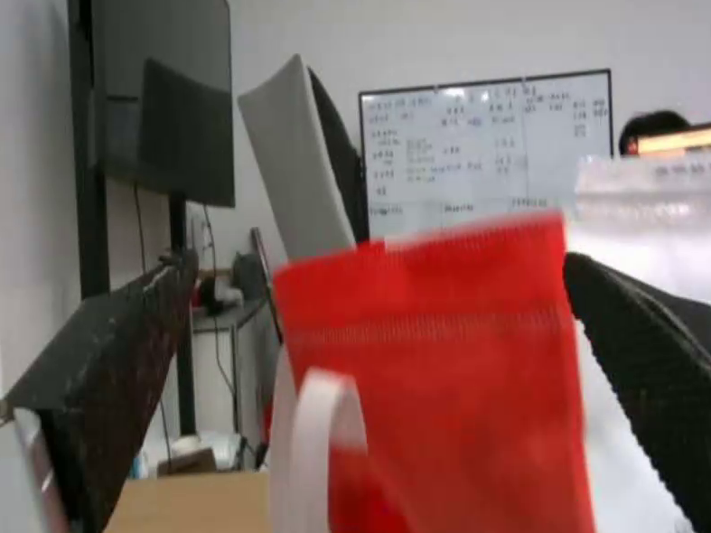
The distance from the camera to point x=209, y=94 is 1.34 m.
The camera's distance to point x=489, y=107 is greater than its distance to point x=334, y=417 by 2.55 m.
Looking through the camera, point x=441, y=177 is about 2.75 m away.
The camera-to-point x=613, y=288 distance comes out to 0.10 m.
